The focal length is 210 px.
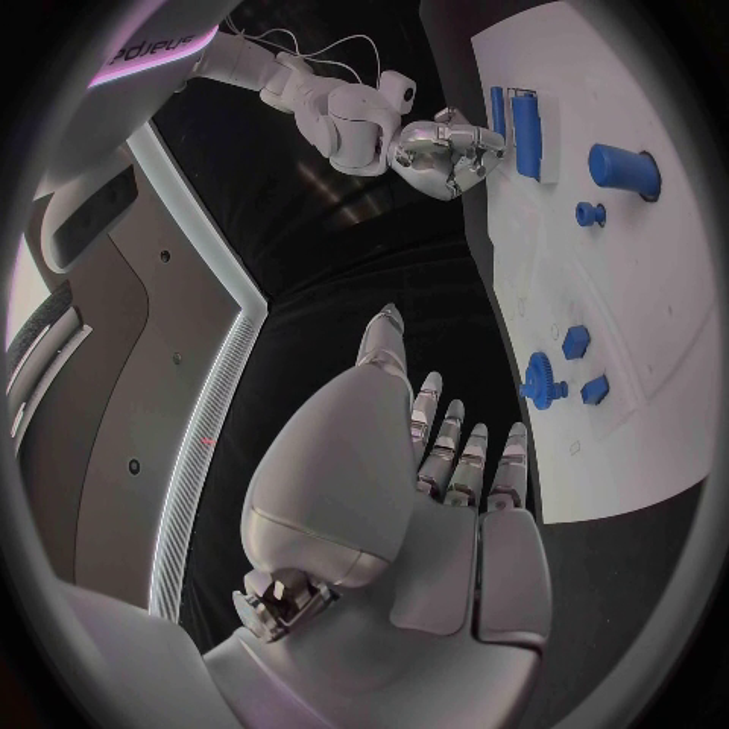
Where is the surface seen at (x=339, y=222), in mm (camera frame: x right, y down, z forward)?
(-162, -696, 1128)

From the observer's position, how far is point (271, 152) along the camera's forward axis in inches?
32.21

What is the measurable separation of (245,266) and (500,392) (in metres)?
1.896

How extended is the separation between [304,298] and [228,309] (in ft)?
2.103

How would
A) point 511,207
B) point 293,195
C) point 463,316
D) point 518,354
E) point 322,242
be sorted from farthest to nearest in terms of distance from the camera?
point 322,242
point 293,195
point 463,316
point 518,354
point 511,207

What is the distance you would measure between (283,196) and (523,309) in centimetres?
130.7

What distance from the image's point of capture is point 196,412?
1.200 metres

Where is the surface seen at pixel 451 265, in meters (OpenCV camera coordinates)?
(0.440, -0.420, 0.965)

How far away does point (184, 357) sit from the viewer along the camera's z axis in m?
1.115

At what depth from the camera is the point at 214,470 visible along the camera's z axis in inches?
45.94

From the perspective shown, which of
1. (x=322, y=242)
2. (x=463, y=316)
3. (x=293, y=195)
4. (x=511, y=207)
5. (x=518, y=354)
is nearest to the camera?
(x=511, y=207)

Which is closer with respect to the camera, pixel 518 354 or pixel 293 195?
pixel 518 354

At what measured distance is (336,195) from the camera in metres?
0.993

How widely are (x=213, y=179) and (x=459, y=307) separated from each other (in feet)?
5.281

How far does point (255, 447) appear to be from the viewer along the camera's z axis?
1.060 meters

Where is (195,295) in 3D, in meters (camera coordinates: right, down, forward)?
(-1.225, -0.409, 1.153)

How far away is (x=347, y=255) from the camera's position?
131.0cm

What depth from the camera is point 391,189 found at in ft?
3.013

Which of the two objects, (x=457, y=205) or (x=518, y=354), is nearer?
(x=518, y=354)

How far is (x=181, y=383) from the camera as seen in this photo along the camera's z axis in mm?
1097

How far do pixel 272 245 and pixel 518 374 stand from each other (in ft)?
5.161

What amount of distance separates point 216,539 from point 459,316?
166.6 centimetres

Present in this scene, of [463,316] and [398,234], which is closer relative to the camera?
[463,316]
